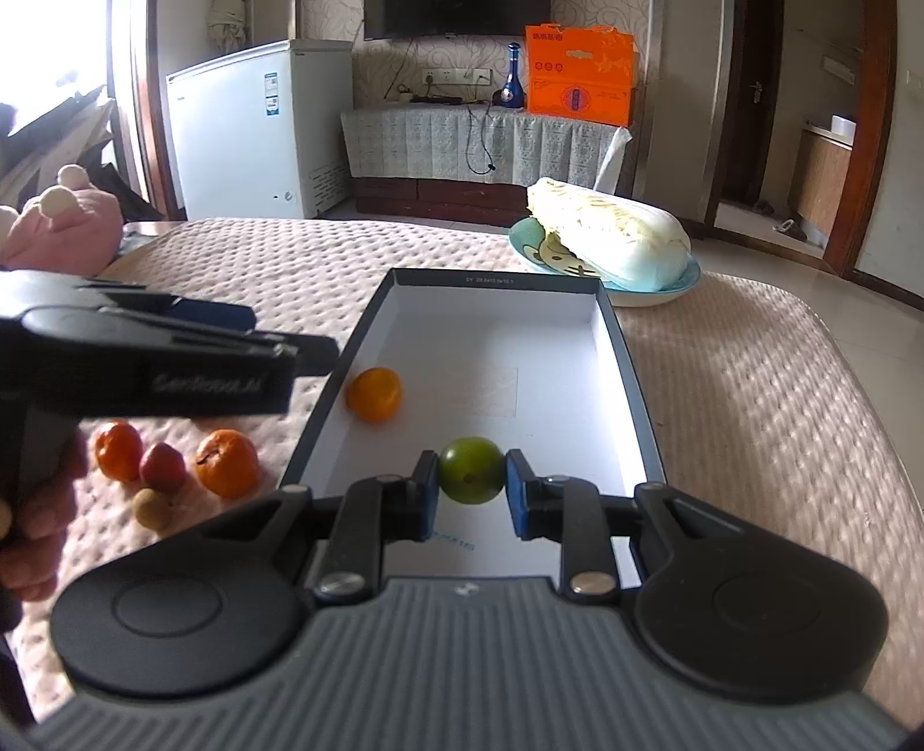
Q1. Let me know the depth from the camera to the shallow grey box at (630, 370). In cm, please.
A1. 24.2

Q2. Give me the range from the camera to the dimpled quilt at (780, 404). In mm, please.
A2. 275

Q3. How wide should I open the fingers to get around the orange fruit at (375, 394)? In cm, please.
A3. 3.7

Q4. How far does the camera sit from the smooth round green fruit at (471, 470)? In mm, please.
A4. 136

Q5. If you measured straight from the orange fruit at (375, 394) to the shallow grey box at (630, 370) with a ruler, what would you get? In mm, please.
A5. 152

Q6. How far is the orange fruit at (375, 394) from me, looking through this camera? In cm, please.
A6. 24.9

